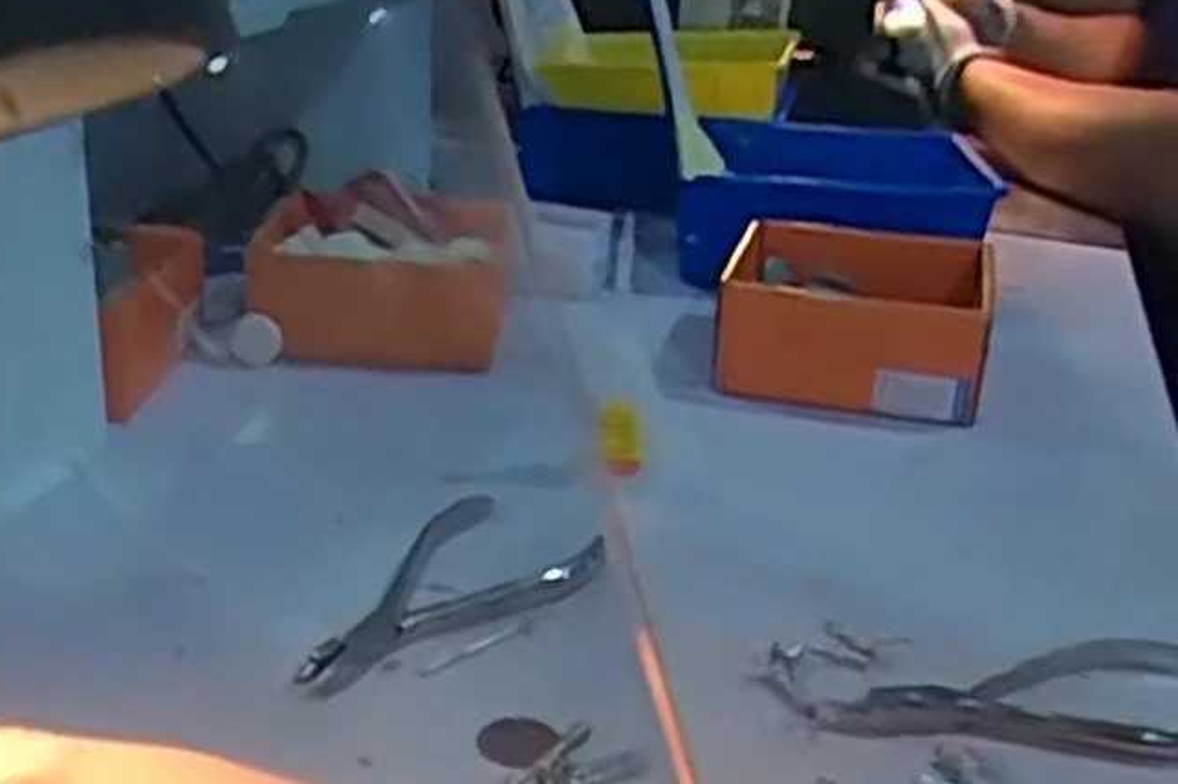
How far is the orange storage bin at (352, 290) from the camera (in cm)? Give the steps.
Edge pixels: (245, 270), (511, 270)
Actual span parallel to the image plane ≈ 12.9 cm
Apparent span = 511 − 245 = 266 px
Focal length ≈ 1450 px
Depth = focal length × actual span ÷ apparent span = 1450 × 12.9 ÷ 266 = 70.3 cm
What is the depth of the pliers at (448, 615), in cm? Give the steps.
Edge pixels: (293, 675), (604, 546)
Actual span parallel to the image plane ≈ 11.0 cm
Apparent span = √((604 − 293)² + (675 − 546)²) = 337 px
Depth = focal length × actual span ÷ apparent span = 1450 × 11.0 ÷ 337 = 47.3 cm
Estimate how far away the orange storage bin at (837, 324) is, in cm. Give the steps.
Edge pixels: (716, 303), (990, 336)
Actual span parallel to the image plane ≈ 13.2 cm
Apparent span = √((990 − 716)² + (336 − 303)²) = 276 px
Depth = focal length × actual span ÷ apparent span = 1450 × 13.2 ÷ 276 = 69.3 cm
